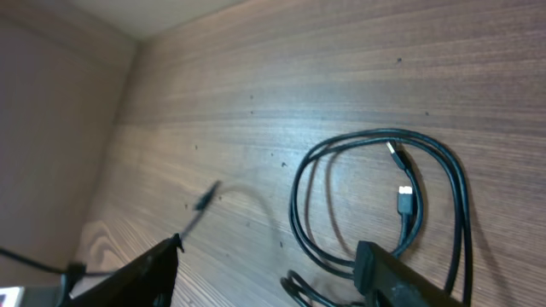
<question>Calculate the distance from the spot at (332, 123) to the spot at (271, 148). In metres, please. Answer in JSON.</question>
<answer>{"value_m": 0.100}</answer>
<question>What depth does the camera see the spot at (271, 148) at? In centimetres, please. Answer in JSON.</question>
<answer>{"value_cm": 40.7}</answer>
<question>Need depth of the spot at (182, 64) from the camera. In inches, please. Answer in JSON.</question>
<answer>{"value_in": 25.6}</answer>
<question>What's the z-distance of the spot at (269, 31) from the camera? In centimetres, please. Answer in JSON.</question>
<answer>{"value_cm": 47.0}</answer>
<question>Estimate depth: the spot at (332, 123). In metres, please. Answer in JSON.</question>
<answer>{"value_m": 0.350}</answer>
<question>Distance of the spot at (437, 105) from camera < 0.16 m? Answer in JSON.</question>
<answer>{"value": false}</answer>
